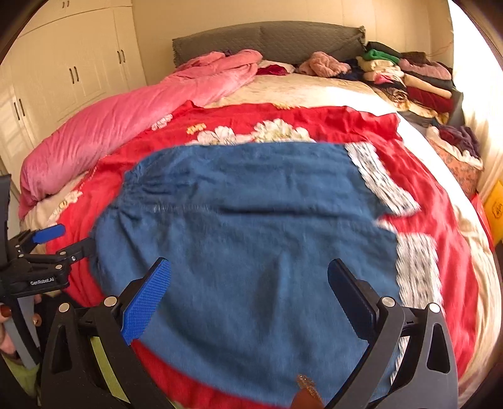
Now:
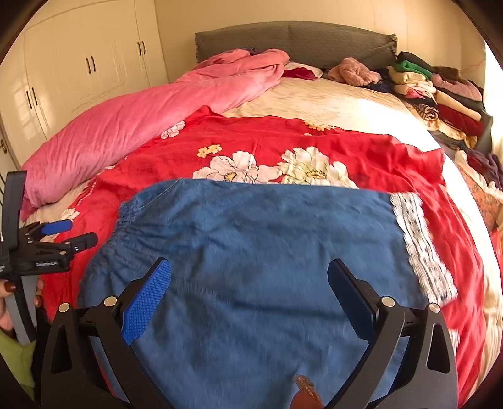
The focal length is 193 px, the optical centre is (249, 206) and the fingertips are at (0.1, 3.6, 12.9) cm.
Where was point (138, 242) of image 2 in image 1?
[144, 190]
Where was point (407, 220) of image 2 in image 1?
[362, 161]
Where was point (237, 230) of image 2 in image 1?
[222, 173]
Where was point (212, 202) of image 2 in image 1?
[202, 156]
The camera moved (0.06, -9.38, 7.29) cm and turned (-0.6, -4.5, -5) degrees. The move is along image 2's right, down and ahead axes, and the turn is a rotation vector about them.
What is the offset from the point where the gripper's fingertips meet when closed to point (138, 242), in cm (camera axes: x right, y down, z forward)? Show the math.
Same point in image 1: (144, 190)
Lens distortion: too large to triangulate
Depth ≈ 23.4 cm
Right of the camera ≈ -15.4 cm
Down from the camera ≈ 4.9 cm
From the fingertips = (right, down, depth) - fingertips = (-15.4, 4.9, 23.4) - (0.1, 3.6, 12.9) = (-15.5, 1.3, 10.5) cm
Between the fingers? no
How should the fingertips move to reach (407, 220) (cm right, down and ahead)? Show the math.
Same point in image 1: (362, 161)
Lens distortion: too large to triangulate
Depth ≈ 22.9 cm
Right of the camera ≈ 25.0 cm
Down from the camera ≈ 2.2 cm
From the fingertips = (right, down, depth) - fingertips = (25.0, 2.2, 22.9) - (0.1, 3.6, 12.9) = (24.9, -1.4, 10.0) cm
Between the fingers? no
